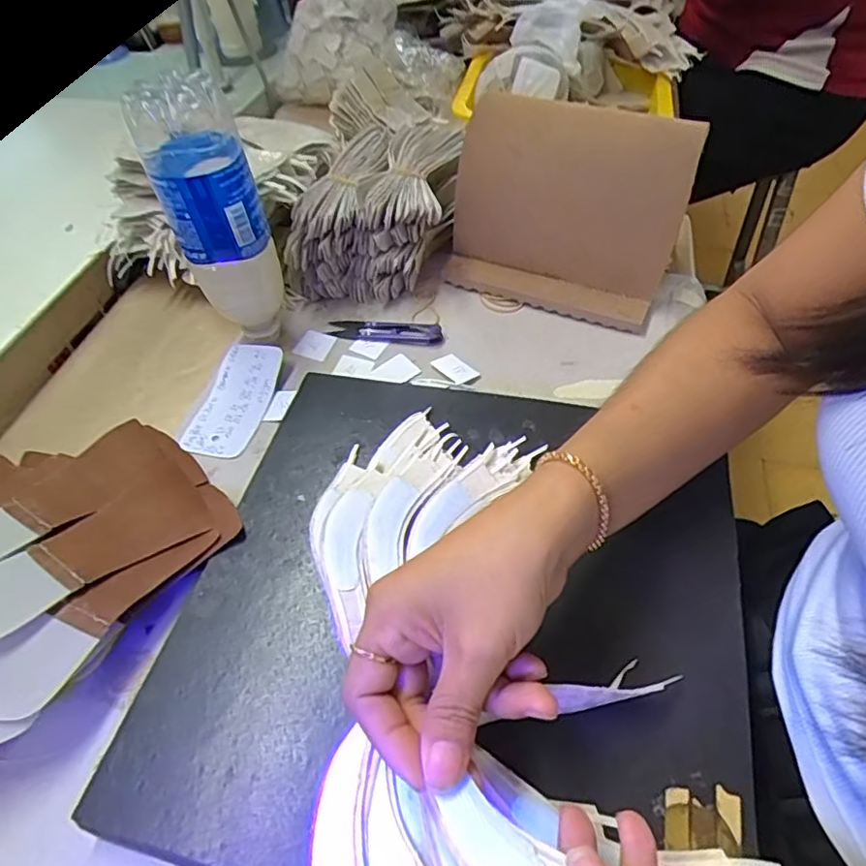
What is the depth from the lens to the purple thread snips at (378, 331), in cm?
50.5
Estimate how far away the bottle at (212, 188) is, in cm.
43.1
